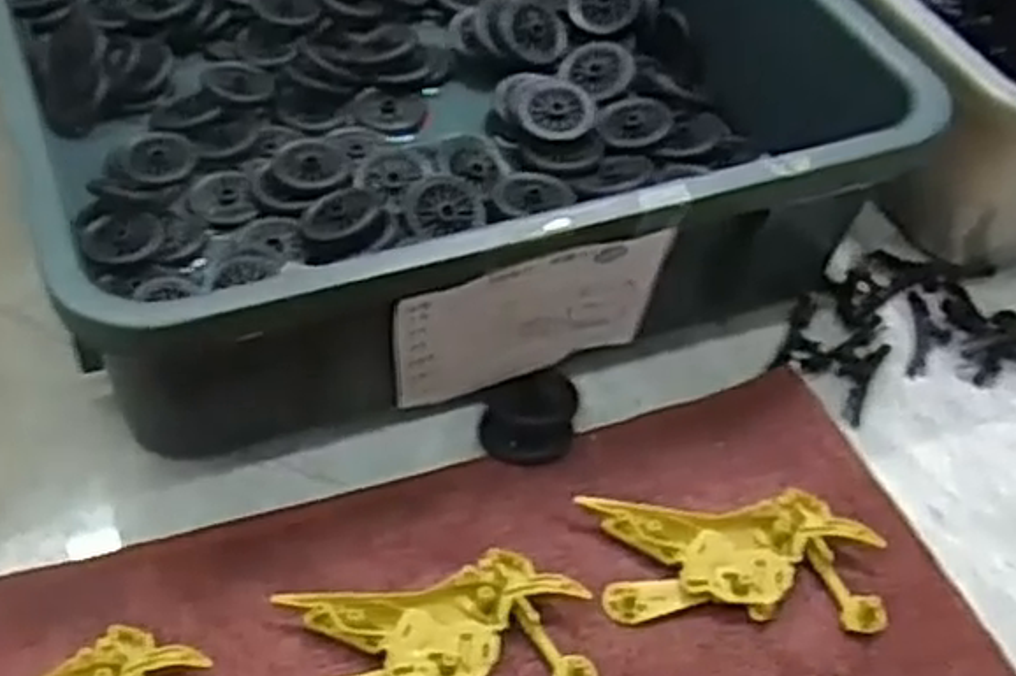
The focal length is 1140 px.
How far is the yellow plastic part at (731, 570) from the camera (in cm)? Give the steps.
Edge pixels: (602, 531), (885, 543)
Physical size ≈ 10.4 cm
Size in pixels = √((885 - 602)² + (543 - 531)²) = 283 px
Depth = focal length × physical size / size in pixels = 1140 × 10.4 / 283 = 41.9 cm
